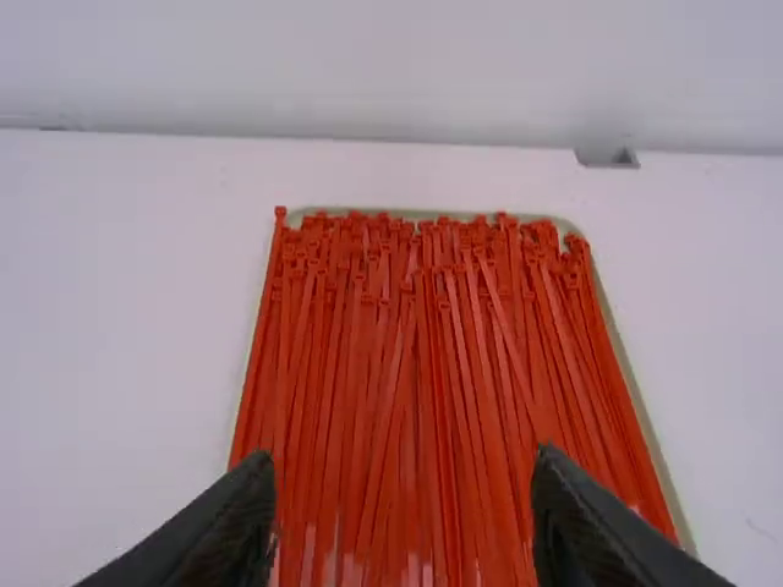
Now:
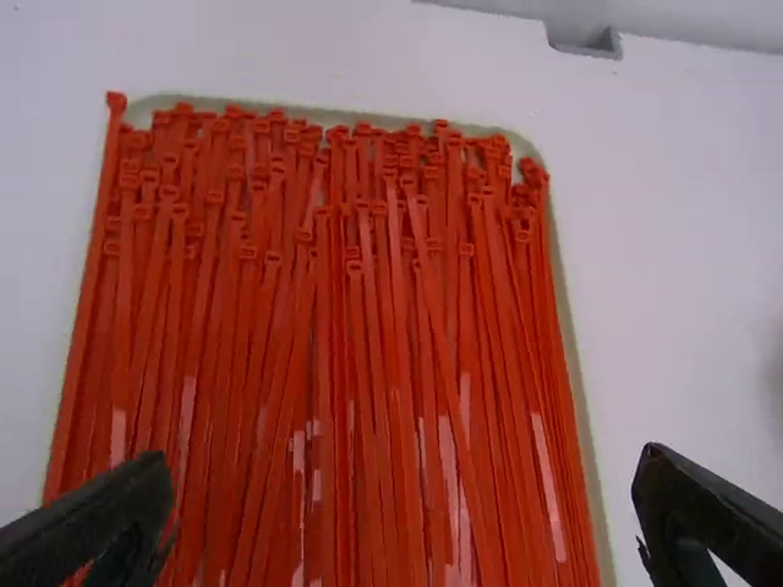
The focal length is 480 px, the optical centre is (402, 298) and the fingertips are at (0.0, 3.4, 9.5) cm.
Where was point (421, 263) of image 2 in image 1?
[494, 304]
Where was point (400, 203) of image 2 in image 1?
[475, 265]
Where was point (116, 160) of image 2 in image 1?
[280, 245]
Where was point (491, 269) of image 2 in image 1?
[550, 308]
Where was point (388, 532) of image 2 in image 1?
[481, 485]
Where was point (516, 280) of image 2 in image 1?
[571, 315]
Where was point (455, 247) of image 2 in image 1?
[520, 293]
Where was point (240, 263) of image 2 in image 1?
[362, 304]
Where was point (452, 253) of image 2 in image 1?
[517, 297]
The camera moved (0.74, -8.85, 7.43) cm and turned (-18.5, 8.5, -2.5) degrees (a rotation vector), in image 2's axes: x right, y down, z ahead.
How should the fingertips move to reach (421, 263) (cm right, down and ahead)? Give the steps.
Same point in image 1: (494, 304)
Lens distortion: small
Corrected for the turn = (494, 304) rotated by (18.5, -8.5, 2.5) degrees = (427, 148)
Disparity in y = 148 - 263 = -115 px
Pixels from centre = 148 - 298 = -150 px
Depth = (focal length * move down - pixels from centre * move ahead) / disparity = (480 * (-8.85) - (-150) * 7.43) / (-115) = (-4248 - (-1114.5)) / (-115) = -3133.5 / (-115) = 27.2 cm
Right of the camera = (x - centre x) * depth / focal length = (421 - 402) * 27.2 / 480 = 1.1 cm
Down from the camera = (y - centre y) * depth / focal length = (263 - 298) * 27.2 / 480 = -2.0 cm
Offset = (right, down, depth) - fingertips = (1.1, -2.0, 27.2) - (0.0, 3.4, 9.5) = (1.1, -5.4, 17.7) cm
Would the fingertips close on that exact spot? no
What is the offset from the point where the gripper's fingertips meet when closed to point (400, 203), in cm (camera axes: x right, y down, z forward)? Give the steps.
Same point in image 1: (475, 265)
Lens distortion: small
Corrected for the turn = (475, 265) rotated by (18.5, -8.5, 2.5) degrees = (410, 103)
Disparity in y = 103 - 203 = -100 px
Pixels from centre = 103 - 298 = -195 px
Depth = (focal length * move down - pixels from centre * move ahead) / disparity = (480 * (-8.85) - (-195) * 7.43) / (-100) = (-4248 - (-1448.85)) / (-100) = -2799.15 / (-100) = 28.0 cm
Right of the camera = (x - centre x) * depth / focal length = (400 - 402) * 28.0 / 480 = -0.1 cm
Down from the camera = (y - centre y) * depth / focal length = (203 - 298) * 28.0 / 480 = -5.5 cm
Offset = (right, down, depth) - fingertips = (-0.1, -5.5, 28.0) - (0.0, 3.4, 9.5) = (-0.1, -8.9, 18.5) cm
Would the fingertips close on that exact spot? no
